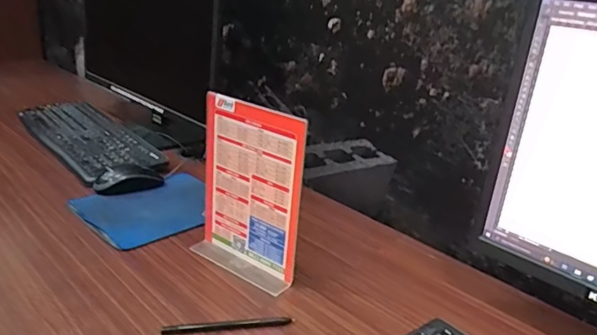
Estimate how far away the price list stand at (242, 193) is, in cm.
60.7
